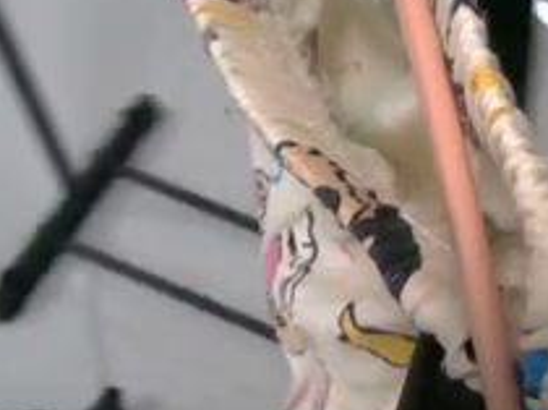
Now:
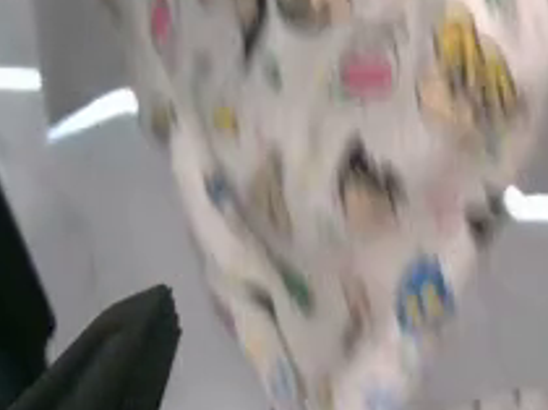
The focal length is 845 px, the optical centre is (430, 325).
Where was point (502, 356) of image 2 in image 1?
out of view
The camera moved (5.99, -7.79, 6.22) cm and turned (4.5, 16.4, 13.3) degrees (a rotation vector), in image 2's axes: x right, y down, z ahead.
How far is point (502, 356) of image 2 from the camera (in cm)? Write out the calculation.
Match in image 1: out of view, so can't triangulate
Depth ≈ 139.4 cm
